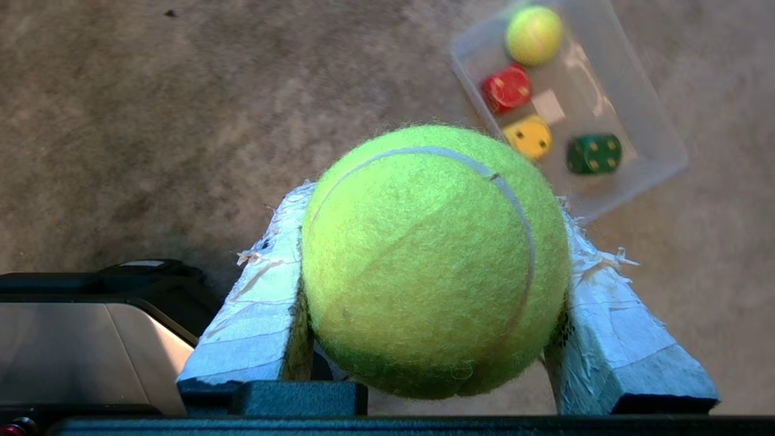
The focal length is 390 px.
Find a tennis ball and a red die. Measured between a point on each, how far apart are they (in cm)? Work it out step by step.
Tennis ball: pixel (534, 34), depth ≈ 44.7 cm
Red die: pixel (507, 88), depth ≈ 47.0 cm
Difference across the image ≈ 6.1 cm
Depth difference = 47.0 - 44.7 = 2.3 cm
Distance = √(difference across the image² + depth difference²) = √(6.1² + 2.3²) = 6.5 cm
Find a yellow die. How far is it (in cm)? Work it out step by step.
Location: (528, 137)
Edges: (518, 121), (544, 154)
Apparent size = √((544 - 518)² + (154 - 121)²) = 42 px
True size ≈ 5.3 cm
Depth = focal length × true size / apparent size = 390 × 5.3 / 42 = 49.2 cm
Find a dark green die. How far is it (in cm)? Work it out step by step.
Location: (593, 158)
Edges: (594, 135), (594, 174)
Apparent size = 174 - 135 = 39 px
True size ≈ 4.8 cm
Depth = focal length × true size / apparent size = 390 × 4.8 / 39 = 48.0 cm
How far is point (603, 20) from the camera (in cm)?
51.3
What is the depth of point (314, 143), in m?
0.543
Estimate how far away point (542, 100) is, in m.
0.529
